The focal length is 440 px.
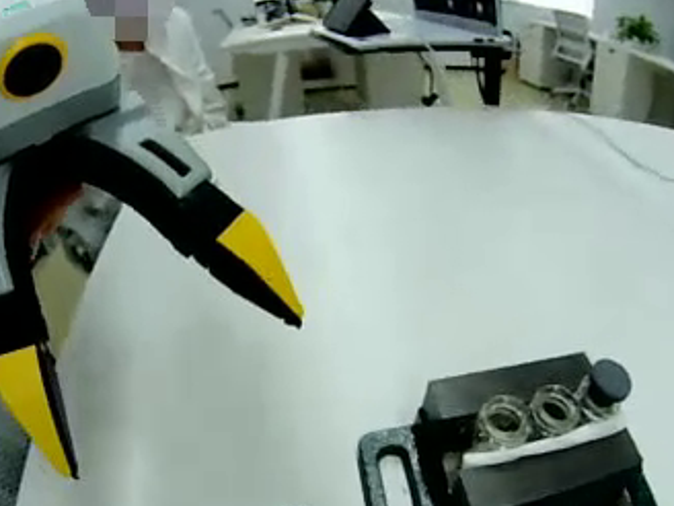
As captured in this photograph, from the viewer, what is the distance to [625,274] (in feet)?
0.953

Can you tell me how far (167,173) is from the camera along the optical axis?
17.0cm

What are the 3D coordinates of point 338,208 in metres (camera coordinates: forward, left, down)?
(0.369, -0.001, -0.038)

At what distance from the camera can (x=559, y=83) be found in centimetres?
380.5

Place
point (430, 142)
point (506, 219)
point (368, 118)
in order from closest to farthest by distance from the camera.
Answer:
point (506, 219)
point (430, 142)
point (368, 118)

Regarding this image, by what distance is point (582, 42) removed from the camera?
10.769 ft

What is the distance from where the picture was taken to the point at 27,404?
0.106m

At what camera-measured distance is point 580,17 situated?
10.525 ft

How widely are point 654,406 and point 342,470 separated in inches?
7.32

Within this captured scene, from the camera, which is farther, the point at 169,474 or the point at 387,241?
the point at 387,241

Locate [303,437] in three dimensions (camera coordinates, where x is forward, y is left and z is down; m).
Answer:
(0.191, 0.015, 0.086)

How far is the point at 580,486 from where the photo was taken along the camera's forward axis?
0.395 ft

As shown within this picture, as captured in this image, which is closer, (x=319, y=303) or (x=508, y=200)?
(x=319, y=303)

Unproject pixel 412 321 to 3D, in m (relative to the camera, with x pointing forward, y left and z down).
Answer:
(0.254, -0.045, 0.040)

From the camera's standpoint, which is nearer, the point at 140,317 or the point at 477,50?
the point at 140,317

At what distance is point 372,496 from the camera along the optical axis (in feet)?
0.526

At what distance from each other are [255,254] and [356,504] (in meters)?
0.115

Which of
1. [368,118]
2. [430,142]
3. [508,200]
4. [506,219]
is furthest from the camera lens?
[368,118]

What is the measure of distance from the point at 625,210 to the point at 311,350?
35.4 cm

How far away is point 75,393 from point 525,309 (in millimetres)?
283

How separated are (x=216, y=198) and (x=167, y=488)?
0.133m

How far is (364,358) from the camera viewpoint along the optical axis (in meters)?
0.231

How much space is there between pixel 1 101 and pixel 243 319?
18.7 cm
